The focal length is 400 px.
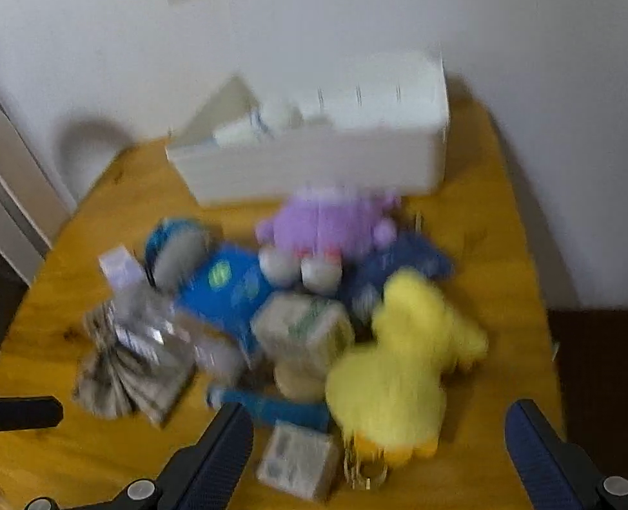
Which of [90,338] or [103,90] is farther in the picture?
[103,90]

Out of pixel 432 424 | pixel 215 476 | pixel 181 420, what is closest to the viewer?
pixel 215 476

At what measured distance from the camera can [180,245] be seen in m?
0.327

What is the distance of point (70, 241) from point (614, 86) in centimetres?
81.2

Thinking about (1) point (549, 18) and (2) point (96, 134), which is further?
(2) point (96, 134)

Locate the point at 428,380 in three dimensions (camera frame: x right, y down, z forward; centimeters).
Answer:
(6.3, 7.0, 20.7)

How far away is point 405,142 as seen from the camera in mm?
334

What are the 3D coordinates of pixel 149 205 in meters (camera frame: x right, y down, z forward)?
(-0.213, -0.066, 0.480)

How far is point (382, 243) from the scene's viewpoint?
0.979ft

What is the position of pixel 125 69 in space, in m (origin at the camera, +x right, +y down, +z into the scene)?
(-0.327, -0.312, 0.563)

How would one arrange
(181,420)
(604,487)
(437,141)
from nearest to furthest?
(604,487)
(181,420)
(437,141)

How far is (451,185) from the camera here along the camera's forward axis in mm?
371

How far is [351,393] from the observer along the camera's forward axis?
0.210 m

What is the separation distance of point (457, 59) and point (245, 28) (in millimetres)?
297

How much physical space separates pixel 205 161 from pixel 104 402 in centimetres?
25.7

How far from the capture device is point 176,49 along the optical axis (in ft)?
1.737

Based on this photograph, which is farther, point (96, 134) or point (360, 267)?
point (96, 134)

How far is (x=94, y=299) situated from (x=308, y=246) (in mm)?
268

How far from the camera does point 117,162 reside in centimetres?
60.6

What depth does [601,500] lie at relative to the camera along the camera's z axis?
0.054m

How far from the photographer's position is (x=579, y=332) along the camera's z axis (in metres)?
0.841

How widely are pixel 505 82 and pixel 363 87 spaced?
202 mm

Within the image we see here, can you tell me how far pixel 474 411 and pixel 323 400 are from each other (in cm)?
9.7
